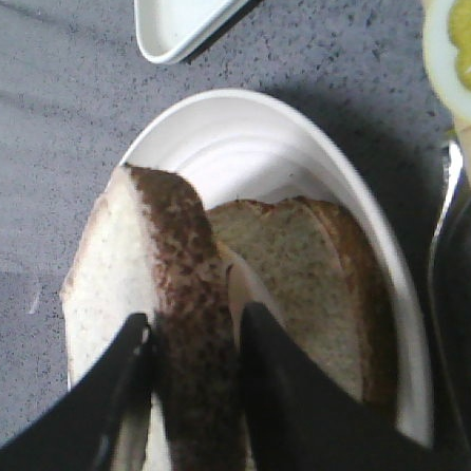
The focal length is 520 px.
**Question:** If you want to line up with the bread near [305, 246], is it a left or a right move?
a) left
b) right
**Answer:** b) right

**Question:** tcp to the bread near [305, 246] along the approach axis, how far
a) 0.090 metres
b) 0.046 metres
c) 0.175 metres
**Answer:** b) 0.046 metres

